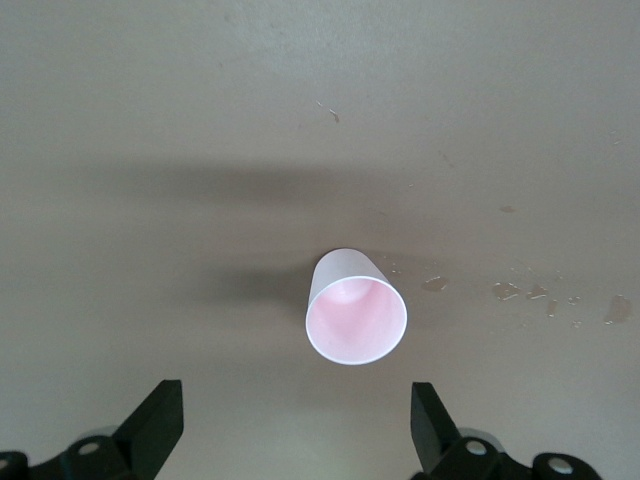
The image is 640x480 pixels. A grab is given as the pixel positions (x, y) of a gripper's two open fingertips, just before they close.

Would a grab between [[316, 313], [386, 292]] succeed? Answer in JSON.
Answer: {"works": false, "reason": "too_narrow"}

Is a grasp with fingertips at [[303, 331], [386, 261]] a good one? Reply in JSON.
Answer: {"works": true}

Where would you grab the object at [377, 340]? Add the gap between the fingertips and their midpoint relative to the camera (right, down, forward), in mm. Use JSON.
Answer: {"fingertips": [[298, 318], [404, 287]], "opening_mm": 90, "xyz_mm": [23, 48, 316]}

